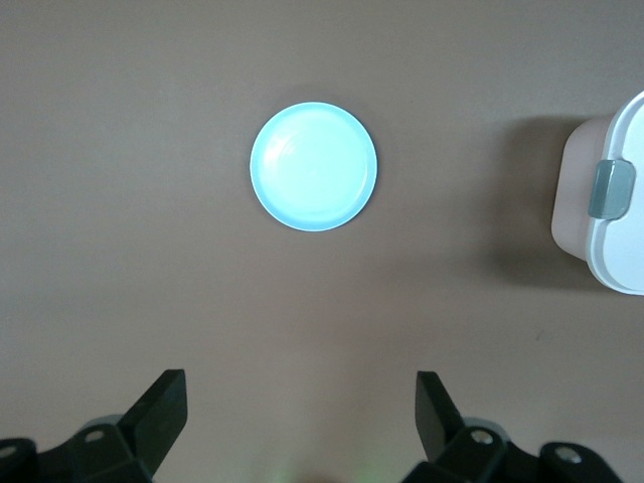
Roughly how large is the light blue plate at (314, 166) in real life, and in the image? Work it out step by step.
Real size ~ 18.5 cm
Edge pixels: (313, 103), (313, 230)
Apparent size = 230 - 103 = 127 px
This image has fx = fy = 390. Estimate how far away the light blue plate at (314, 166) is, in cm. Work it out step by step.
Depth = focal length * real size / apparent size = 390 * 18.5 / 127 = 56.8 cm
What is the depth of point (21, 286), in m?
0.638
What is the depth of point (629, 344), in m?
0.624
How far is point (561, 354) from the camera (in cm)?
63.1
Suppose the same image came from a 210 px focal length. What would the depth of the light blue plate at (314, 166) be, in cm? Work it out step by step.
Depth = focal length * real size / apparent size = 210 * 18.5 / 127 = 30.6 cm
